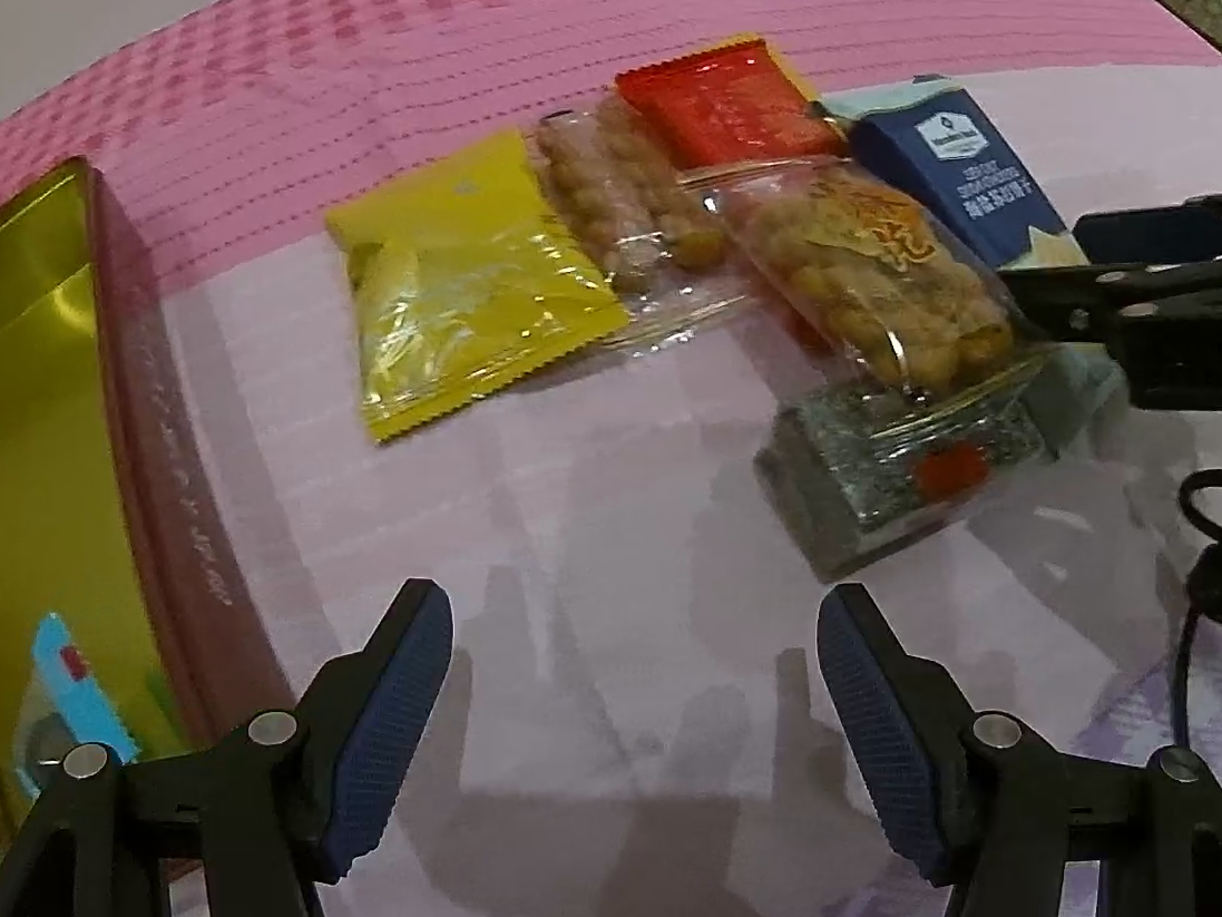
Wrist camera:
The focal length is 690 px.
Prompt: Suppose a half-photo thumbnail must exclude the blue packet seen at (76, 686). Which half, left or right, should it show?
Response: Right.

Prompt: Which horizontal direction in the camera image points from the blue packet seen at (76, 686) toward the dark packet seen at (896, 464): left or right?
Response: Right.

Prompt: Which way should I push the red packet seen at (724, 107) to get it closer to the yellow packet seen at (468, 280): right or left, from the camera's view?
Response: Left.

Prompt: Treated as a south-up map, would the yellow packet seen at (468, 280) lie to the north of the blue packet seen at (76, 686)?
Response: No.

